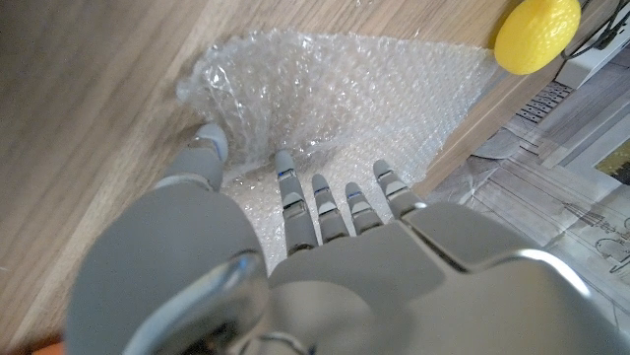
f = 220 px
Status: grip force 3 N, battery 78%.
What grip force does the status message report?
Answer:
3 N
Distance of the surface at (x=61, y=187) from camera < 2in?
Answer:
no
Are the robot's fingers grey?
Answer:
Yes, the robot's fingers are grey.
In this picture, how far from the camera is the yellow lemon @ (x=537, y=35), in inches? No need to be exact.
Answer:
8
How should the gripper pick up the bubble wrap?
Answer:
Pinch it gently by an edge so the bubbles don't pop.
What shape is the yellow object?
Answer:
Oval, like an egg
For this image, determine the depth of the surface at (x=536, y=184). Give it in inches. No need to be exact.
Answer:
18
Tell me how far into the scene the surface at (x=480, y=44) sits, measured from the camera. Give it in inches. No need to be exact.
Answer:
10
